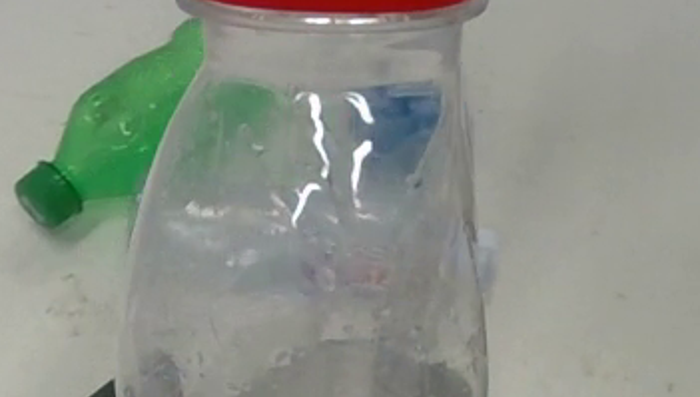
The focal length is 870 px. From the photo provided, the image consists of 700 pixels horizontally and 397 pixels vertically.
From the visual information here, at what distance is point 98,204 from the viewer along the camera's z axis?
472 mm

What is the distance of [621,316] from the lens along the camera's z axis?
0.465 metres

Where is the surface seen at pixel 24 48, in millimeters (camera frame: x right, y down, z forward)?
(-203, -92, 543)

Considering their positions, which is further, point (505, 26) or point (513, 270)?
point (505, 26)

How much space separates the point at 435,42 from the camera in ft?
0.276

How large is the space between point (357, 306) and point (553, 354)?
379 millimetres

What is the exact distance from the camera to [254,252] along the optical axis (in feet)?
0.279

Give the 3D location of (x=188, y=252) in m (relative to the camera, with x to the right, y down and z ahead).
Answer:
(-0.017, 0.006, 0.088)

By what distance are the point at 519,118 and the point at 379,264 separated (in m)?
0.482

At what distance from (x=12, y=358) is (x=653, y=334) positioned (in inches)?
12.96

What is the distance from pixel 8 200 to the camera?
0.466 meters

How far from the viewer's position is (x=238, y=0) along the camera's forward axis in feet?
0.266

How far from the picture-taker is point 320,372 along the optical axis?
8.7 cm

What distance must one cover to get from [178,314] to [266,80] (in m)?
0.025

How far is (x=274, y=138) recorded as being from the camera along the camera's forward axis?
84mm

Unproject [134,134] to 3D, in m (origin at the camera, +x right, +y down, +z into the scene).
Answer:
(-0.111, -0.032, 0.448)

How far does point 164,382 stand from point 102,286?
36.6 cm

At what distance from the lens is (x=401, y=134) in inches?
3.34
